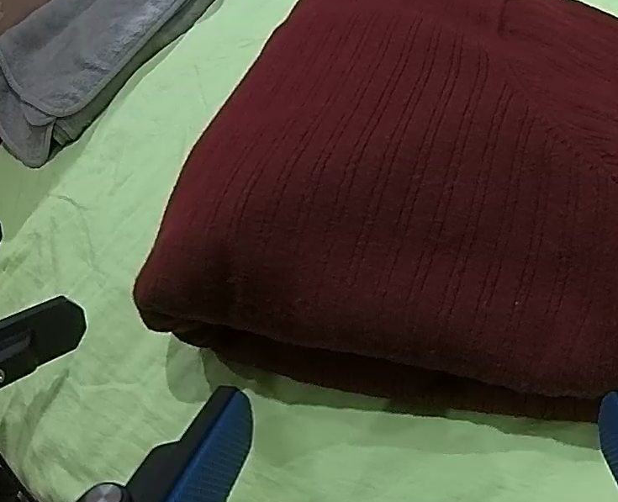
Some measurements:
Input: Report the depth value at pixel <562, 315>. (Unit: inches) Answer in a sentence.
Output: Seen from the camera, pixel <562, 315> lies at a depth of 6.1 inches.
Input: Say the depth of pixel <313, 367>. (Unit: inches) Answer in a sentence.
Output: Pixel <313, 367> appears at a camera distance of 8.8 inches.
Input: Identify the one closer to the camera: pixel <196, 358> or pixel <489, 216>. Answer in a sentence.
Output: Measured from the camera, the closer of pixel <196, 358> and pixel <489, 216> is pixel <489, 216>.
